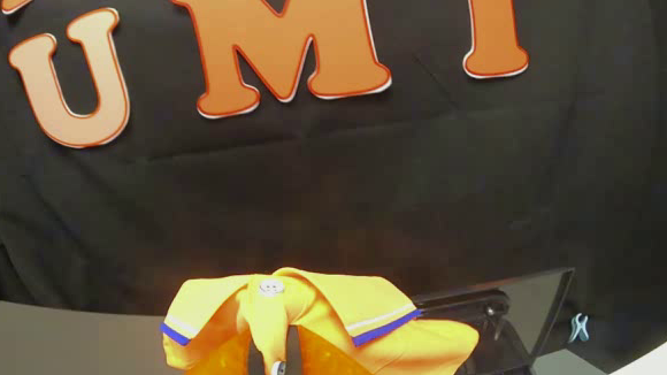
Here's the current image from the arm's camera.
[request] What's the z-distance of the point at (466, 197) from the camera?
[reply] About 0.810 m.
[request] What's the z-distance of the point at (484, 199) from the camera?
[reply] About 0.819 m.
[request] What's the z-distance of the point at (52, 22) from the camera?
[reply] About 0.525 m.
[request] What's the z-distance of the point at (361, 169) from the camera?
[reply] About 0.754 m.
[request] What's the z-distance of the point at (466, 108) from the camera?
[reply] About 0.718 m.
[request] What's the z-distance of the point at (181, 35) from the camera?
[reply] About 0.587 m.
[request] What depth does the camera see the point at (336, 136) at?
[reply] About 0.717 m.
